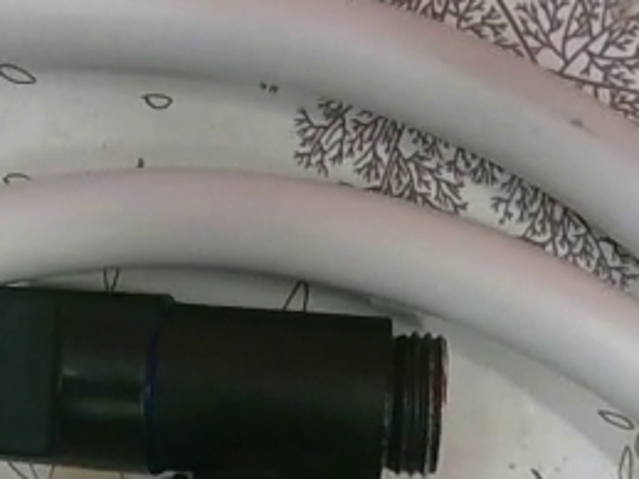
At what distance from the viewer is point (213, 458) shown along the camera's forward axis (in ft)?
0.43

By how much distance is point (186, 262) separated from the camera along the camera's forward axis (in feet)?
0.46

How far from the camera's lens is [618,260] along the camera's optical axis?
0.471ft

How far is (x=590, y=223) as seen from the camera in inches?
5.62

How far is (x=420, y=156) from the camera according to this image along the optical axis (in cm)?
14.3

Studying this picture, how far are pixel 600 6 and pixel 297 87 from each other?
0.141 ft

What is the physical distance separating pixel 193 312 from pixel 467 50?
52 mm

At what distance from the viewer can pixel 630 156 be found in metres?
0.14

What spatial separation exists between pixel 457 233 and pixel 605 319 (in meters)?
0.02

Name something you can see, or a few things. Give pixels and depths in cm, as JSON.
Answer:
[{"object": "light-grey hose", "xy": [112, 11], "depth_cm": 13.5}, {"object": "black T-shaped fitting", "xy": [210, 383], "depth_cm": 13.0}]

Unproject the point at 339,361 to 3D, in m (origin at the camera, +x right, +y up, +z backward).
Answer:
(0.003, -0.017, -0.130)

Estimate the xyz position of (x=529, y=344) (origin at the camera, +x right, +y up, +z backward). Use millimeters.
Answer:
(29, -15, -137)

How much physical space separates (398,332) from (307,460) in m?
0.03

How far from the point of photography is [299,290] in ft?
0.48

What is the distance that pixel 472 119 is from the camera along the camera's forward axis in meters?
0.14
